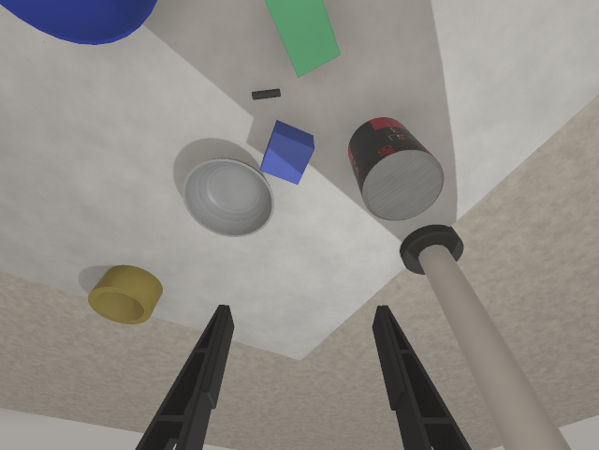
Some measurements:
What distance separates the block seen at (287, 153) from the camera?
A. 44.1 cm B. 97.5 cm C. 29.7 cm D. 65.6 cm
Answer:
C
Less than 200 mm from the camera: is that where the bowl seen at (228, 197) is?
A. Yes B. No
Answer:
B
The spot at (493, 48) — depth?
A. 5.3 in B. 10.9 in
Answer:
B
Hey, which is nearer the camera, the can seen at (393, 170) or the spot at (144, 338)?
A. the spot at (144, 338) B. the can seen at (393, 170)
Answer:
B
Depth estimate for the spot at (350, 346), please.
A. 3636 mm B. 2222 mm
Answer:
B
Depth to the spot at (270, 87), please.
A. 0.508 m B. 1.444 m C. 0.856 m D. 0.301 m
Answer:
D
